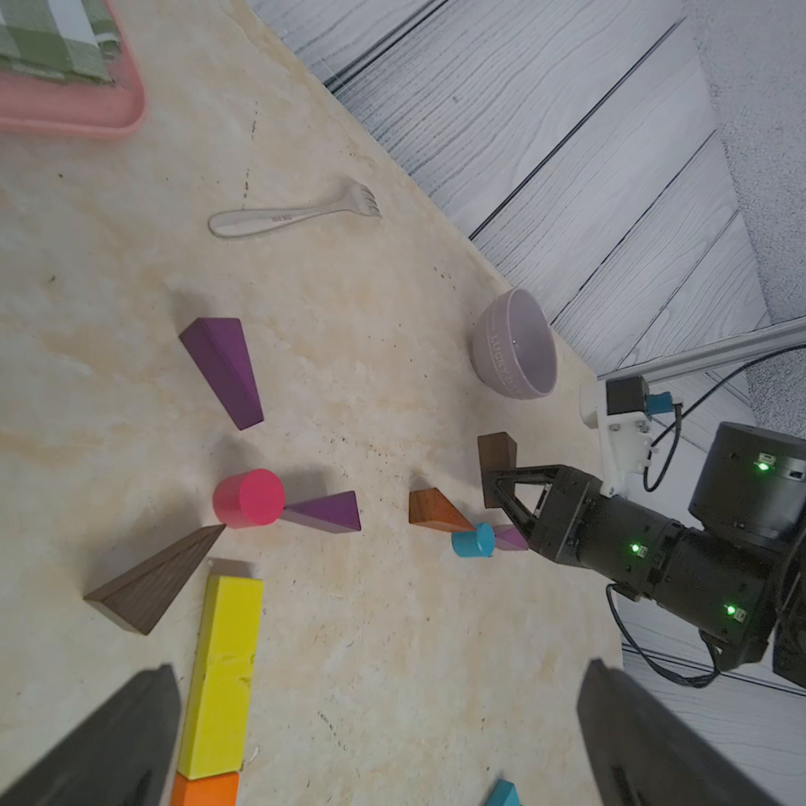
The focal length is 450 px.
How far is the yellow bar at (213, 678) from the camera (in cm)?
23.2
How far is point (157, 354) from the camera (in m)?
0.255
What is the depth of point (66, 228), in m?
0.234
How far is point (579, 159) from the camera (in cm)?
50.4
